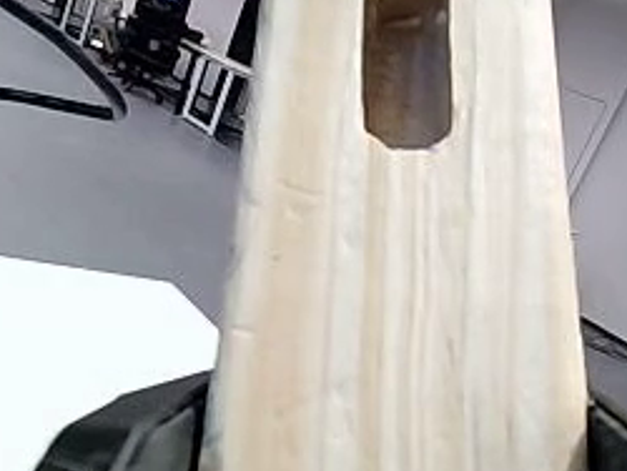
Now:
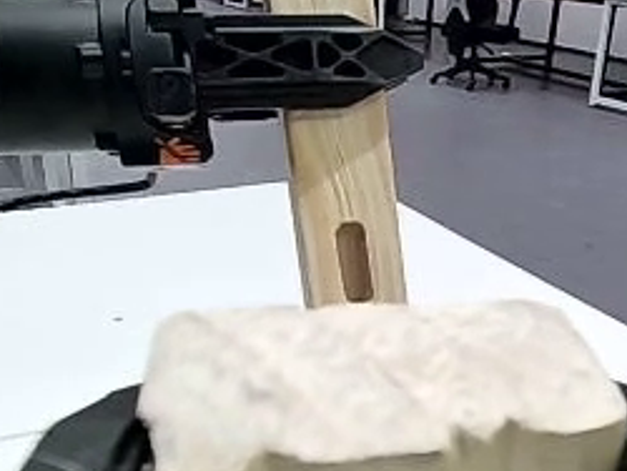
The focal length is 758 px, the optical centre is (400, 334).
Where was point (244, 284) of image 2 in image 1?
[27, 386]
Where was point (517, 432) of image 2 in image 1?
moved
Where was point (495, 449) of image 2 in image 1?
moved
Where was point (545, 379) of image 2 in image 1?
moved
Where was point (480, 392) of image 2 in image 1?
moved
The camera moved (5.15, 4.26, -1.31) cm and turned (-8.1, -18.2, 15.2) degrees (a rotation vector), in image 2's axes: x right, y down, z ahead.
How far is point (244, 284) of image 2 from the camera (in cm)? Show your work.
Match in image 1: (27, 386)
Lens distortion: small
With the camera's turn undone = (27, 386) rotated by (8.1, 18.2, -15.2) degrees = (303, 336)
Parallax in x = 303 − 244 = 59 px
Pixels from centre = 303 − 400 = -97 px
Depth = (focal length × move right − pixels from centre × move ahead) ÷ parallax = (758 × 5.15 − (-97) × (-1.31)) ÷ 59 = (3903.7 − 127.07) ÷ 59 = 3776.63 ÷ 59 = 64.0 cm
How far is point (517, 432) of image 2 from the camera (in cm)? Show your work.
Match in image 1: it moved, so can't triangulate
Depth by eye ≈ 7.1 cm
